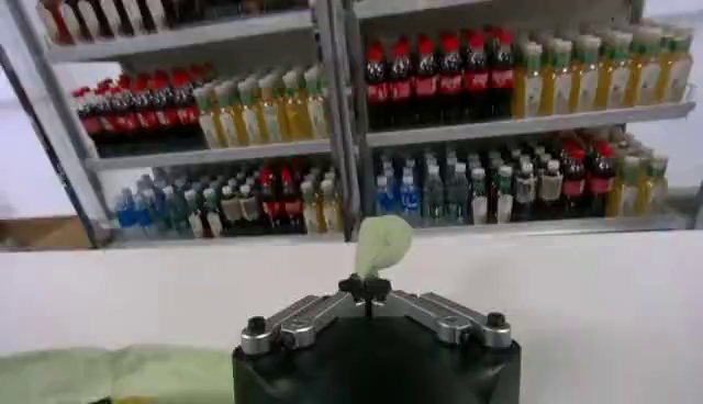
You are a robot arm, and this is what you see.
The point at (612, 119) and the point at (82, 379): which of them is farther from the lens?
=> the point at (612, 119)
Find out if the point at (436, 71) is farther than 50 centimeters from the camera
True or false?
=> true
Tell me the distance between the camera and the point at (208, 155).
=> ~118.6 centimeters
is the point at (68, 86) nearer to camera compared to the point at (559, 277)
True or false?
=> false
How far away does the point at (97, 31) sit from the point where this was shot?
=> ~112.4 centimeters
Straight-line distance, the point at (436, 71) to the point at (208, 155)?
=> ~76.3 centimeters
